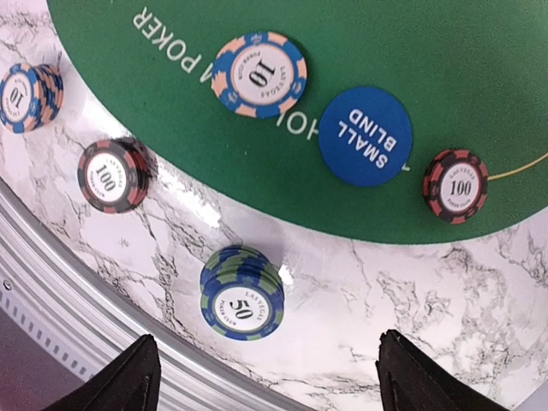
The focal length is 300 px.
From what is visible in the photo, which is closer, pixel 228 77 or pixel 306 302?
pixel 228 77

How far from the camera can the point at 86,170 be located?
0.451ft

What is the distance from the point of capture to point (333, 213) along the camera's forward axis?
150 mm

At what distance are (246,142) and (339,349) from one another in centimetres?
14.6

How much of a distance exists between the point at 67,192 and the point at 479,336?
1.039 ft

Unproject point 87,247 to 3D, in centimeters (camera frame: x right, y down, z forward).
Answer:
(-11.6, 2.8, 16.5)

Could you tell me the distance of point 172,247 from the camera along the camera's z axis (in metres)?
0.16

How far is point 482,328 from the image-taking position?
0.17m

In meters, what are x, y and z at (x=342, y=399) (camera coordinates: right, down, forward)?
(0.060, 0.157, 0.196)

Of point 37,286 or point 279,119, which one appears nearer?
point 279,119

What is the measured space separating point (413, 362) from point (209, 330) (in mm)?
140

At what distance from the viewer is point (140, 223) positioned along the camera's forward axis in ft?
0.52

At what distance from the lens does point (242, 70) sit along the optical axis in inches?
4.83

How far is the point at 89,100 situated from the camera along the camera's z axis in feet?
0.46

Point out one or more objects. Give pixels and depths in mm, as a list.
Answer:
- blue small-blind disc (366, 135): 134 mm
- metal rail (77, 308): 183 mm

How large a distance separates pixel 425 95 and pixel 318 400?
0.740 feet

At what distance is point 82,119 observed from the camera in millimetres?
142

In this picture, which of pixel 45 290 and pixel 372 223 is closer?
pixel 372 223
